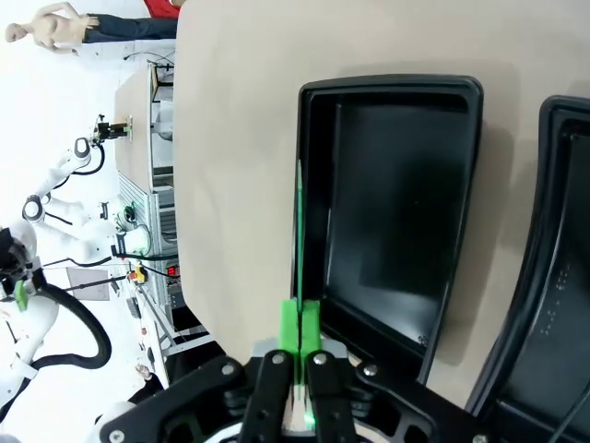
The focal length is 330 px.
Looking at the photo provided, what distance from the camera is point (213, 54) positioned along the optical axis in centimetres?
39.8

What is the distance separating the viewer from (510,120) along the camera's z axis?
0.145m

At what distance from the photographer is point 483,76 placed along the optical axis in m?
0.151

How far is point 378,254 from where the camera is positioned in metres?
0.236

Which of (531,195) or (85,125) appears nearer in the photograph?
(531,195)

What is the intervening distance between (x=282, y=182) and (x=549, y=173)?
240 millimetres

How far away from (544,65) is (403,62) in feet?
0.311

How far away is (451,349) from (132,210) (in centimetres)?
187.3

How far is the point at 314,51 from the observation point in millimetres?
252

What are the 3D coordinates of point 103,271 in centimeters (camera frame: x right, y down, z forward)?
(-148.0, 32.4, 223.5)

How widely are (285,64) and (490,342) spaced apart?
28.5 cm

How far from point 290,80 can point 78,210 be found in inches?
86.97

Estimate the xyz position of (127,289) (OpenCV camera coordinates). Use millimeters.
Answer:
(-1168, 414, 2066)

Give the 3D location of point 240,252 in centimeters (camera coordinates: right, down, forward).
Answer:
(-6.9, 2.8, 40.9)

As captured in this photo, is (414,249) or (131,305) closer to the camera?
(414,249)

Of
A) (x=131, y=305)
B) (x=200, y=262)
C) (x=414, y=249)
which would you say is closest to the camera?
(x=414, y=249)

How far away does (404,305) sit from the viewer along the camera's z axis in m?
0.223

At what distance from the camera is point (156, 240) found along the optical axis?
1498 mm

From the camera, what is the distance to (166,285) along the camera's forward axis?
62.74 inches

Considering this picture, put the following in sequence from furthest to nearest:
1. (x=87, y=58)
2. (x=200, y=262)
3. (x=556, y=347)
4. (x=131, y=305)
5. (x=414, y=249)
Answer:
(x=87, y=58)
(x=131, y=305)
(x=200, y=262)
(x=414, y=249)
(x=556, y=347)

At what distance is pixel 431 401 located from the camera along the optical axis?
8.3cm

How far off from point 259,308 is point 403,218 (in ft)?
0.786

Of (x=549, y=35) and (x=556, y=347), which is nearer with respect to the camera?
(x=549, y=35)
